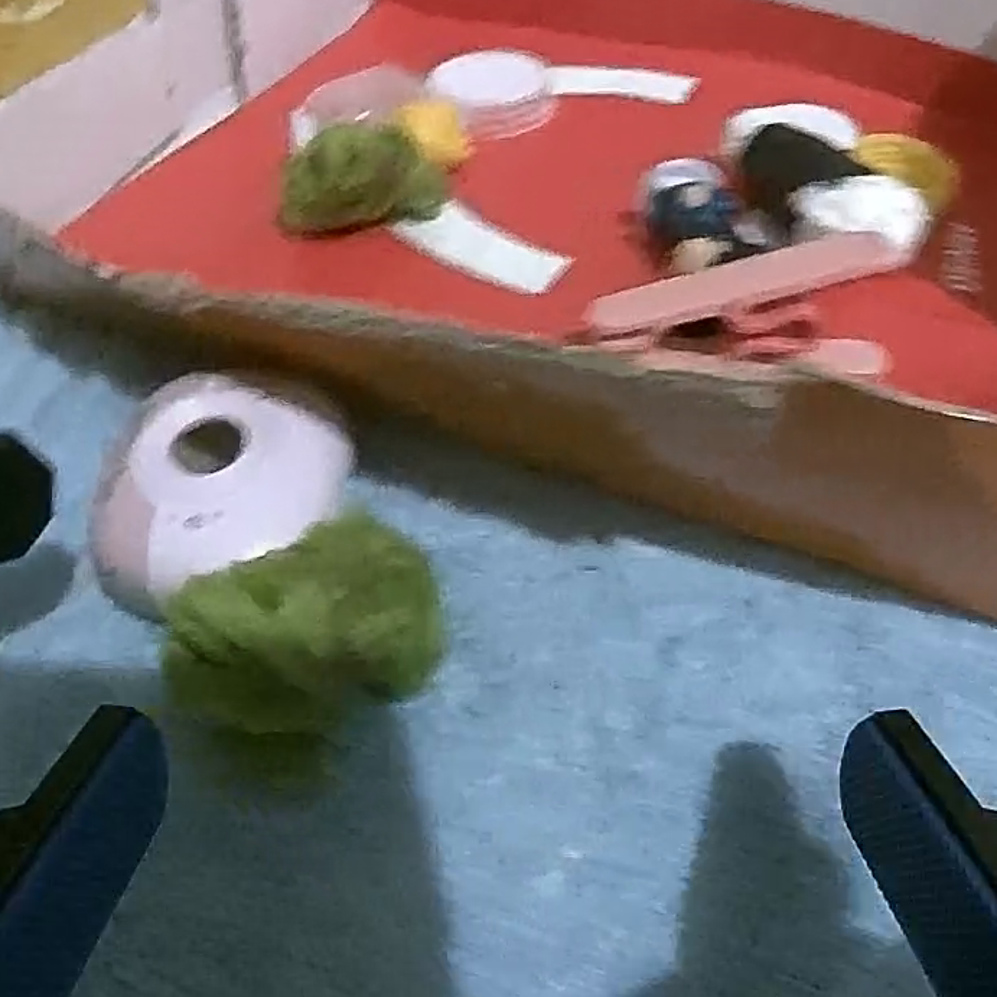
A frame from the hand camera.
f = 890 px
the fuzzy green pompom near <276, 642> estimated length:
4.2 centimetres
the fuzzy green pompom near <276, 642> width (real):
2.6 centimetres
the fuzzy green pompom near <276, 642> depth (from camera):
11.8 centimetres
